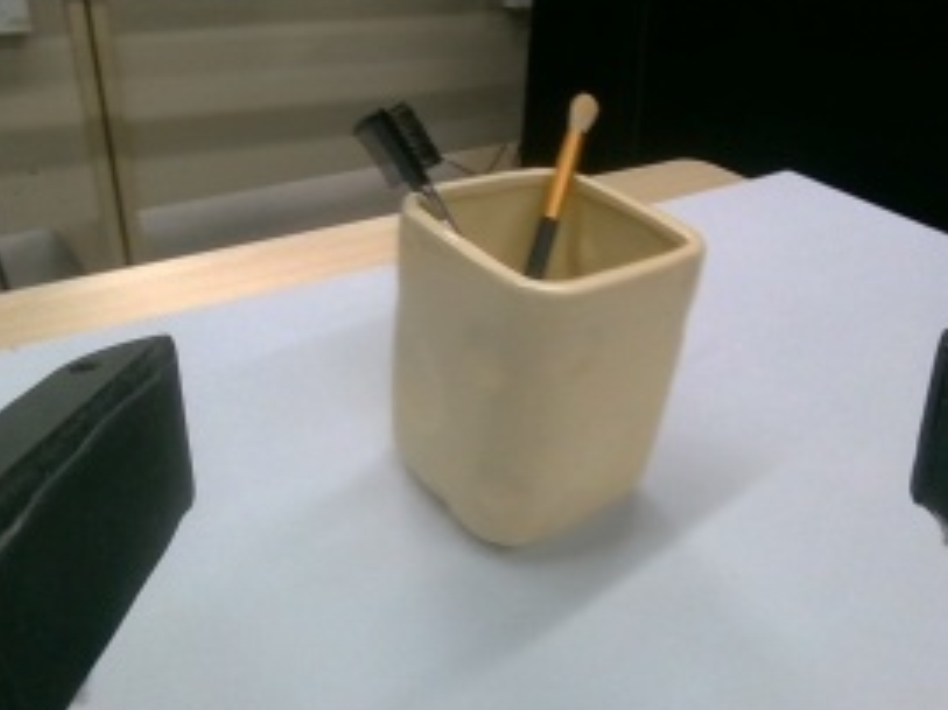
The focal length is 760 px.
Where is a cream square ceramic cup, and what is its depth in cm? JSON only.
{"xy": [533, 358], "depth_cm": 21.9}
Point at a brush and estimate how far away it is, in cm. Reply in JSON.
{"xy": [582, 110], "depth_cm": 28.4}
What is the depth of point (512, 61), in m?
1.818
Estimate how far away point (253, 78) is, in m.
1.450
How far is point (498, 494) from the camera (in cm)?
24.8
